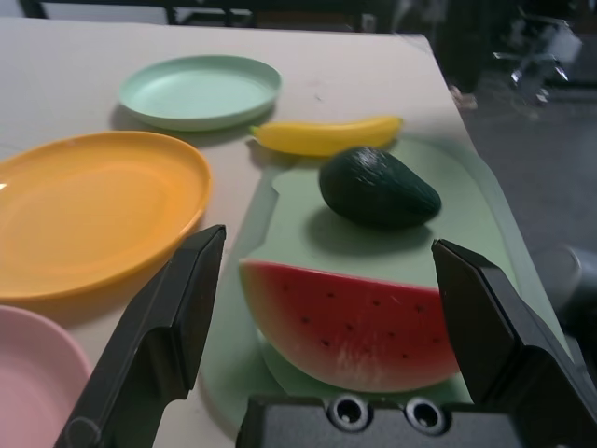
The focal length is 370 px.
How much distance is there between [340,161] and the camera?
245mm

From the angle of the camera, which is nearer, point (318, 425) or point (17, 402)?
point (318, 425)

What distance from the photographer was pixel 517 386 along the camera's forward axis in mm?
82

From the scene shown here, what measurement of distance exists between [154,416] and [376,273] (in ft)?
0.581

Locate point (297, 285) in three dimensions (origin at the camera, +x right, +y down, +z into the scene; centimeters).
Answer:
(0.0, 2.6, 16.0)

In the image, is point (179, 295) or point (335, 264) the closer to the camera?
point (179, 295)

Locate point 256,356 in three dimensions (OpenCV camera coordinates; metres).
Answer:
(-0.022, 0.070, 0.197)

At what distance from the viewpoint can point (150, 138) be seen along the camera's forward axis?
1.105 ft

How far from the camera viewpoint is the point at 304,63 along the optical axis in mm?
530

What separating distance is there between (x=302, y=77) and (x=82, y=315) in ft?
1.301

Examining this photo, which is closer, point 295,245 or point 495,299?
point 495,299

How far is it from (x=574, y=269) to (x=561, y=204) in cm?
119.4

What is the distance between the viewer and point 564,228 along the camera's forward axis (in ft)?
4.208

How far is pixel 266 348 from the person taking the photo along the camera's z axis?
0.646 feet

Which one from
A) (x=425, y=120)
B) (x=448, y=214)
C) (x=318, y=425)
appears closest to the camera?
(x=318, y=425)

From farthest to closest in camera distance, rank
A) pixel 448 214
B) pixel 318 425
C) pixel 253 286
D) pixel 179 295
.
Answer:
1. pixel 448 214
2. pixel 253 286
3. pixel 179 295
4. pixel 318 425

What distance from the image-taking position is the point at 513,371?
0.081 m

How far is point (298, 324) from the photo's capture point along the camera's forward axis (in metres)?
0.165

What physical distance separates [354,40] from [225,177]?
1.337 feet

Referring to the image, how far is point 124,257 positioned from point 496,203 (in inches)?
10.83

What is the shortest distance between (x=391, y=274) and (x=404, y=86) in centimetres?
31.7

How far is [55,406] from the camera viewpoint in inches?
6.97

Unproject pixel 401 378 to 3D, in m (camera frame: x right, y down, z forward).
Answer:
(0.047, 0.070, 0.168)
